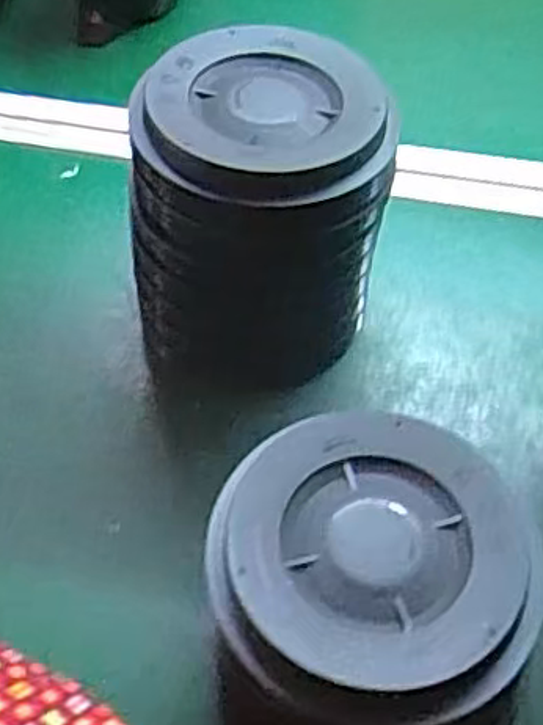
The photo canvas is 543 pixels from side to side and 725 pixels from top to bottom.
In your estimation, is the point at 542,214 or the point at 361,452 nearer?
the point at 361,452

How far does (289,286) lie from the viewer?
17.47 inches

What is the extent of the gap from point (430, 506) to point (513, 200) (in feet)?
0.87

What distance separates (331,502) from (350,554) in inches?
0.89

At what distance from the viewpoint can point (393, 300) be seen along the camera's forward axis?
0.52m

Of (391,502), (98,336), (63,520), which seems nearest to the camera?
(391,502)

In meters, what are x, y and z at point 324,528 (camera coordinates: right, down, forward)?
(0.020, 0.061, 0.358)

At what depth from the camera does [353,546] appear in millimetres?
353

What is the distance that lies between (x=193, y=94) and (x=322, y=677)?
0.24 meters

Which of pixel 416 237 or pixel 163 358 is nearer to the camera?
pixel 163 358

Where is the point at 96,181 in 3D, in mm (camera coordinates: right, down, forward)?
(-111, -115, 573)

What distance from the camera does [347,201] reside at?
1.288 feet

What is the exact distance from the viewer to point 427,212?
0.56 m

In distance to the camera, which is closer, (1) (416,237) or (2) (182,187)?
(2) (182,187)

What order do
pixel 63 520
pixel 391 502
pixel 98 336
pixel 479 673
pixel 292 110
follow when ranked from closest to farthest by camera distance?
pixel 479 673 → pixel 391 502 → pixel 292 110 → pixel 63 520 → pixel 98 336

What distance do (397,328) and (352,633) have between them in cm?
21.3

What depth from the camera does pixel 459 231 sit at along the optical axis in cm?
54.9

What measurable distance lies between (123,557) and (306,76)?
23.9cm

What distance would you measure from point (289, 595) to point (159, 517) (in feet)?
0.41

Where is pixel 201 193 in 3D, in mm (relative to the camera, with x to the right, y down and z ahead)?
(-29, -71, 382)

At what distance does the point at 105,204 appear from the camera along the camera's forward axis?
561mm

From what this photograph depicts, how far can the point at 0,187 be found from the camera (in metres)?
0.58

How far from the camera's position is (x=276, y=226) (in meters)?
0.40
